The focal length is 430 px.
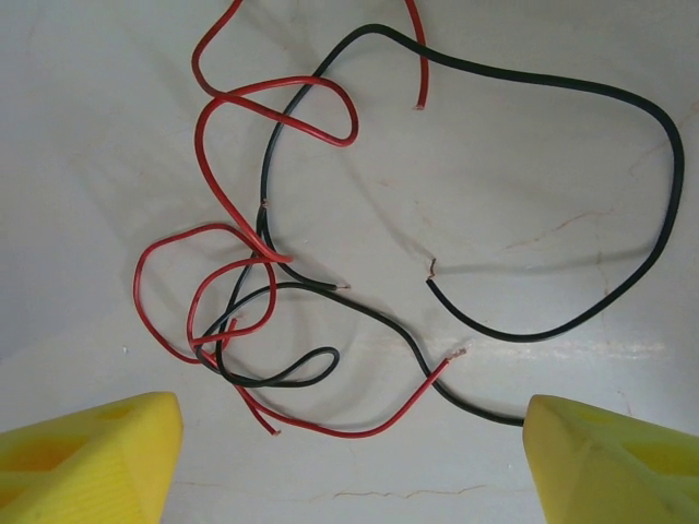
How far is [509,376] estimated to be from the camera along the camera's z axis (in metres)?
0.20

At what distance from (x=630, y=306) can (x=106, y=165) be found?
0.948 ft

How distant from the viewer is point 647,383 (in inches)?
7.23

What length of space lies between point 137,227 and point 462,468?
0.776ft

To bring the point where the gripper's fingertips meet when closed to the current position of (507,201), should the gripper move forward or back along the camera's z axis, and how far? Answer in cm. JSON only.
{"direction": "forward", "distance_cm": 9.0}

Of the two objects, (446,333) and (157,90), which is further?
(157,90)

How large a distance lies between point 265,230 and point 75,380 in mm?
230

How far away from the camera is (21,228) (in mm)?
307

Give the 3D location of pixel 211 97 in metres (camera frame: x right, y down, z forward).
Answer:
(-0.070, -0.085, 0.220)

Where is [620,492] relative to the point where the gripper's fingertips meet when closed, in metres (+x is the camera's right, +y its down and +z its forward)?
(0.039, 0.001, -0.031)

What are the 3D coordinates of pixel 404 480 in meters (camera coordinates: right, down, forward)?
(0.033, 0.126, 0.246)

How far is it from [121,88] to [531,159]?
22.1 centimetres

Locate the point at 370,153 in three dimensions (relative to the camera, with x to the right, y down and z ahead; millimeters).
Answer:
(11, -51, 200)

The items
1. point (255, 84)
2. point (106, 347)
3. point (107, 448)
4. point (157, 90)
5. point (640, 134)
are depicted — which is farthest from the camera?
point (106, 347)

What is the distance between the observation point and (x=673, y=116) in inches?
6.11

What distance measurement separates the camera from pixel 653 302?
174 mm

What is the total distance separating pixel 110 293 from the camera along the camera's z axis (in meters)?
0.29

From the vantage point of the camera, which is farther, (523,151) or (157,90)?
(157,90)

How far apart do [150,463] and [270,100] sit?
174 millimetres

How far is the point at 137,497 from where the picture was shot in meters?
0.08

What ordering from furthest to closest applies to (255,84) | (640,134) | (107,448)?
(255,84) → (640,134) → (107,448)

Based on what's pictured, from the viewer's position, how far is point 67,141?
0.875 feet

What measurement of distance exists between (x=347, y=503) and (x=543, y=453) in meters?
0.22

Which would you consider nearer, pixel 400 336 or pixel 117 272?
pixel 400 336

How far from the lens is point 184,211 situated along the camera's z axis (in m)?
0.25

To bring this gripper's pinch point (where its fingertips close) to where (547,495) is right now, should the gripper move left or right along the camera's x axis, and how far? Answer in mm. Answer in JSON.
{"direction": "right", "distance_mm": 39}

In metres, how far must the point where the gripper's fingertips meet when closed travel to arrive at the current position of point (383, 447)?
0.17
